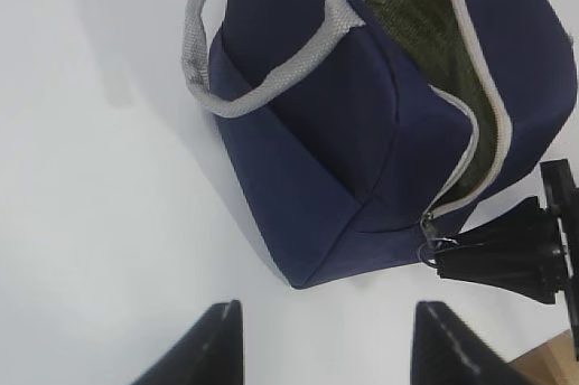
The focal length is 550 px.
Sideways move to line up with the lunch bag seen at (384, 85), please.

2.8 centimetres to the right

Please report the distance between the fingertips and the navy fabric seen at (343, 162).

20.0 centimetres

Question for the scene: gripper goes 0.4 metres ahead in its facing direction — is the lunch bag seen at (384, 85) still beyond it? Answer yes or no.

No

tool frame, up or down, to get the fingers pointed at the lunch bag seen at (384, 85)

Up

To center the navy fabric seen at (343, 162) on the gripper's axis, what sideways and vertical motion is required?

1.0 centimetres to the right; 2.2 centimetres down

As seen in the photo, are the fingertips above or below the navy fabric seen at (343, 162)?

Below

